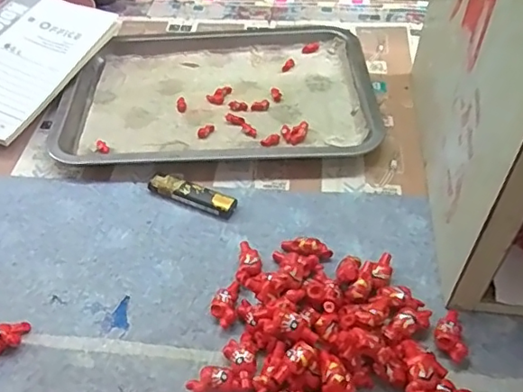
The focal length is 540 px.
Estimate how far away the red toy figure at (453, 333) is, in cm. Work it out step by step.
Opposite edges: (448, 310), (461, 362)
Physical size ~ 3.7 cm
Size in the image = sqrt((461 - 448)**2 + (362 - 310)**2) = 54 px
Distance from the camera = focal length * physical size / size in the image = 540 * 3.7 / 54 = 37.0 cm
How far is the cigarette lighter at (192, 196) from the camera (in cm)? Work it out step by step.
Opposite edges: (150, 179), (234, 210)
Physical size ~ 7.8 cm
Size in the image = sqrt((234 - 150)**2 + (210 - 179)**2) = 90 px
Distance from the camera = focal length * physical size / size in the image = 540 * 7.8 / 90 = 46.8 cm
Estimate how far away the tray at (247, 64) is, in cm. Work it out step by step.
Opposite edges: (56, 107), (376, 96)
Physical size ~ 34.3 cm
Size in the image = sqrt((376 - 56)**2 + (107 - 96)**2) = 320 px
Distance from the camera = focal length * physical size / size in the image = 540 * 34.3 / 320 = 57.9 cm
